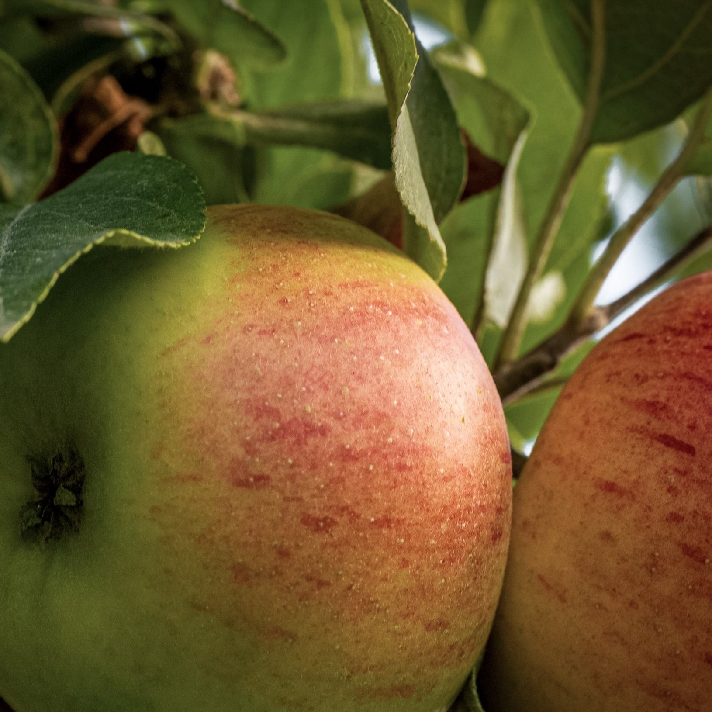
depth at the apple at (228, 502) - 6.1 inches
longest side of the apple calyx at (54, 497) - 0.5 inches
